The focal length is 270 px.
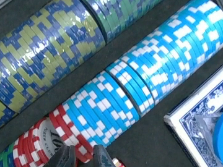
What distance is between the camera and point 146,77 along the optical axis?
0.159 m

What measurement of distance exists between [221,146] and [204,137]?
0.015m

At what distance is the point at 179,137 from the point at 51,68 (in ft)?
0.325

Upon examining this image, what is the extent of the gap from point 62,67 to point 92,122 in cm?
3.6

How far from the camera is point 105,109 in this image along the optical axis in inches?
6.06

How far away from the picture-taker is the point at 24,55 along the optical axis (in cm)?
13.8

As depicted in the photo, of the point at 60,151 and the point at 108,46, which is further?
the point at 108,46

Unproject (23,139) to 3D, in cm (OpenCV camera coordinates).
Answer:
(-5.3, 3.3, 15.4)

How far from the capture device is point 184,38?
16.6 centimetres

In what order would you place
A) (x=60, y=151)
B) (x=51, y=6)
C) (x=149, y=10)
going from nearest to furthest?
(x=60, y=151) < (x=51, y=6) < (x=149, y=10)

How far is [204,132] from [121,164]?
61 mm

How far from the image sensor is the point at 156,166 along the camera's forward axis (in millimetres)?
186

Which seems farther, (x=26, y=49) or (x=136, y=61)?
(x=136, y=61)

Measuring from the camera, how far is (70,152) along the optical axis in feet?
0.408

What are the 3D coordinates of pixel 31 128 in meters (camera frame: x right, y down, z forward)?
(-0.049, 0.027, 0.158)

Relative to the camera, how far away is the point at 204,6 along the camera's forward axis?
17.3 cm

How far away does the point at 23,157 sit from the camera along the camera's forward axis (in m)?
0.148
